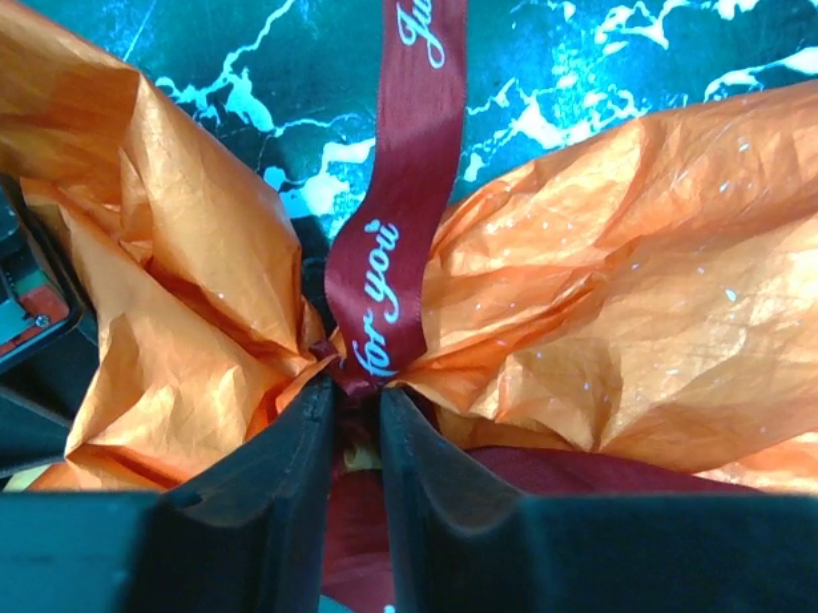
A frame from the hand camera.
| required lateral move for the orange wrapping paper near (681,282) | right |
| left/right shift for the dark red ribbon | 7 mm right |
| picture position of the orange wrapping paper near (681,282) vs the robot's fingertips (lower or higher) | higher |
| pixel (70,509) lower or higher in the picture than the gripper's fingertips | lower |
